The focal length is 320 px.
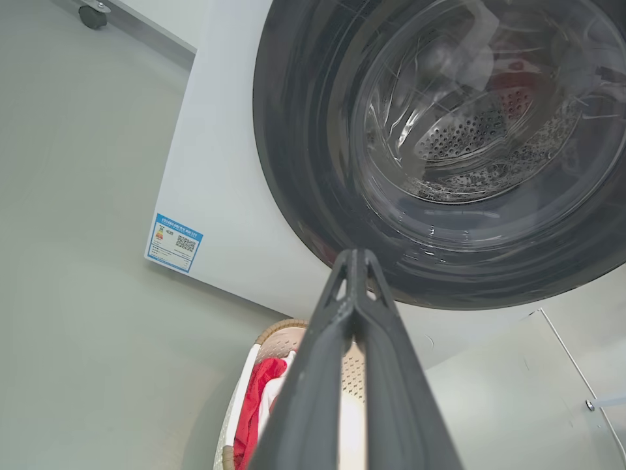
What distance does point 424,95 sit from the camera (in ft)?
1.167

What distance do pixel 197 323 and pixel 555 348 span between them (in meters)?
1.363

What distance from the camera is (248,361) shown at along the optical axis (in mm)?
414

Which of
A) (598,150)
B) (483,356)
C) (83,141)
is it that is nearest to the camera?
(598,150)

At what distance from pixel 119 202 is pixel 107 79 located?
0.395 m

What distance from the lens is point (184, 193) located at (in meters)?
0.460

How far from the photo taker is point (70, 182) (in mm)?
614

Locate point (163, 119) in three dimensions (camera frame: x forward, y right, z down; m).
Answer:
(0.838, -0.366, -0.286)

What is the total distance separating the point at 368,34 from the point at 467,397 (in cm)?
85.0

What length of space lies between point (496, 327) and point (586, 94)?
39.6 cm

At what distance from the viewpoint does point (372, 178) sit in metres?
0.407

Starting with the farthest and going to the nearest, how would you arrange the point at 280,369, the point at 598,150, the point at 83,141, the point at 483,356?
the point at 483,356, the point at 83,141, the point at 280,369, the point at 598,150

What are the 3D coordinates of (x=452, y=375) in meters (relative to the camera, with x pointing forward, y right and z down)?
(0.791, 0.373, 0.375)

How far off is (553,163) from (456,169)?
0.390ft

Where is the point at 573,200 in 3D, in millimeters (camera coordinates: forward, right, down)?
(363, 330, -46)

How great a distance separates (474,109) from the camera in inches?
14.15

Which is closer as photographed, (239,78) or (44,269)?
(239,78)

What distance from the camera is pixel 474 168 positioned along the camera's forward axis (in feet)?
1.334

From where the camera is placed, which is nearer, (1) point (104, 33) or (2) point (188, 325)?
(2) point (188, 325)

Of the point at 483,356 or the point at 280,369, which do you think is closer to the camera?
the point at 280,369

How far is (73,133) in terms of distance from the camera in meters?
0.682

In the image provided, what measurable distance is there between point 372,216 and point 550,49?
258 mm

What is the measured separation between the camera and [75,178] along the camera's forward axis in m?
0.623
